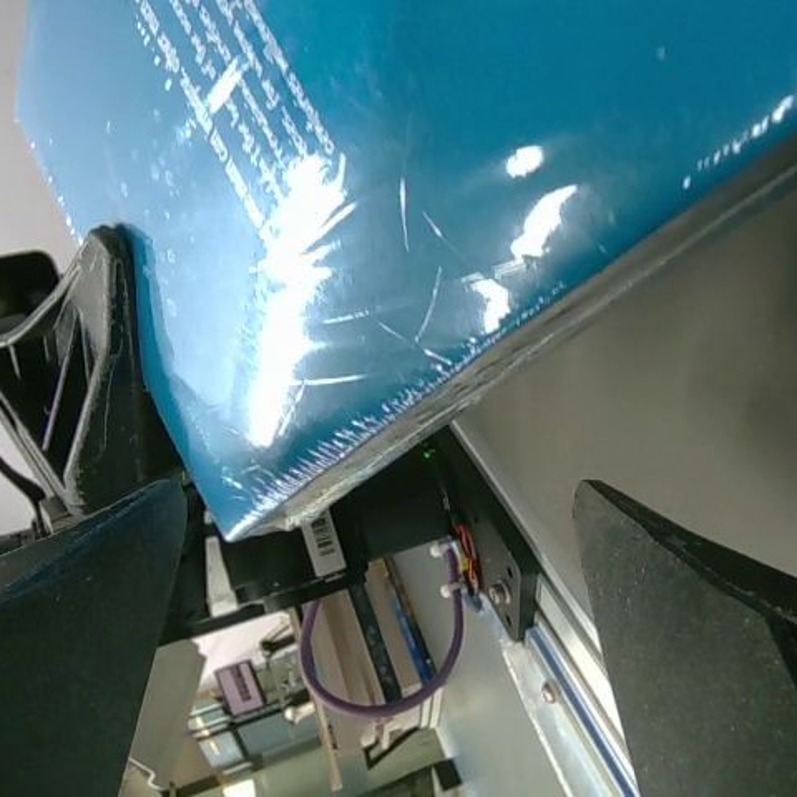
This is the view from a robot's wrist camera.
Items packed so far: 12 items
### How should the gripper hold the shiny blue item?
Grip it firmly but gently by its edges, since the smooth plastic could slip or tear.

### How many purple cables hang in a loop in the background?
There is one looped purple cable.

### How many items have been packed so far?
12 items

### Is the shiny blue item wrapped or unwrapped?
Wrapped in clear plastic

### Horizontal alignment with the glossy cover at pixel (445, 200) requires moving which way, left or right?
To reach the glossy cover at pixel (445, 200), the hand has to go right.

